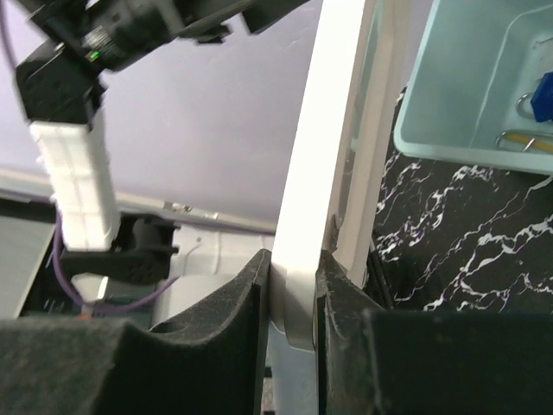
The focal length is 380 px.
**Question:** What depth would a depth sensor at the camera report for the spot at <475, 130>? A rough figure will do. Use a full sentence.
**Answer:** The spot at <475, 130> has a depth from the camera of 17 inches.

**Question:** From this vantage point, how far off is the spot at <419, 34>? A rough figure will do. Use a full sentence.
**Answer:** The z-distance from the camera to the spot at <419, 34> is 26 inches.

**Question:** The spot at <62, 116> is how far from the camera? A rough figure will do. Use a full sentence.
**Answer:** The estimated depth of the spot at <62, 116> from the camera is 15 inches.

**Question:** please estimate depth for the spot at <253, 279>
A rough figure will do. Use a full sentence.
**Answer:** The camera is separated from the spot at <253, 279> by 4 inches.

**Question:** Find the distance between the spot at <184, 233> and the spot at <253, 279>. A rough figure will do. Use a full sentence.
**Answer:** Between the spot at <184, 233> and the spot at <253, 279>, the distance is 19 inches.

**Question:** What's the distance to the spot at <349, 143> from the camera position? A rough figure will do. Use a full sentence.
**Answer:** The image puts the spot at <349, 143> at a depth of 6 inches.

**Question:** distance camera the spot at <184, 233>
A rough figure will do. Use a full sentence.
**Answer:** The distance between the camera and the spot at <184, 233> comes out to 22 inches.

